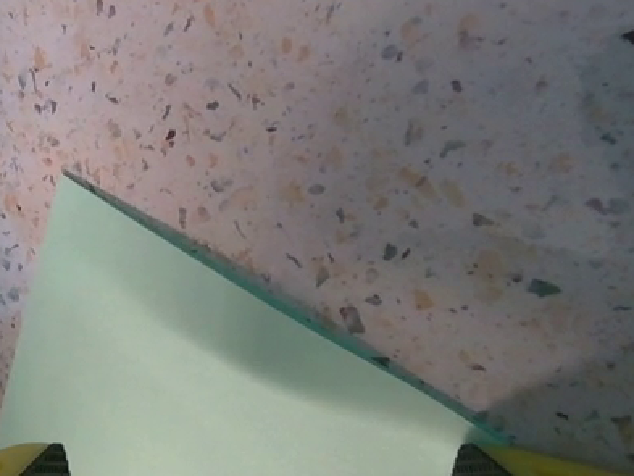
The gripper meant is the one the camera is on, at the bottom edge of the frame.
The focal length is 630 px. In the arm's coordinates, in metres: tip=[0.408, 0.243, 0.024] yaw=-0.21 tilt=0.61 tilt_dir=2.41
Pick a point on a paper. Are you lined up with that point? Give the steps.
Paper: pixel (262, 475)
Spot straight below the gripper: (312, 433)
Gap right in the image ≈ -0.010 m
Gap up in the image ≈ -0.010 m
Image right, in the arm's axes = (cos(yaw), sin(yaw)) = (cos(-0.21), sin(-0.21)) = (0.978, -0.208)
Image up, in the arm's axes = (-sin(yaw), cos(yaw)) = (0.208, 0.978)
Move = gap right · image right + gap up · image up = -0.010 · (0.978, -0.208) + (-0.010) · (0.208, 0.978) = (-0.012, -0.008) m
Target = tip + move = (0.408, 0.243) + (-0.012, -0.008) = (0.396, 0.235) m
Distance to move = √((-0.012)² + (-0.008)²) = 0.014 m
Lined up (within 0.02 m)? 0.014 < 0.02, so yes
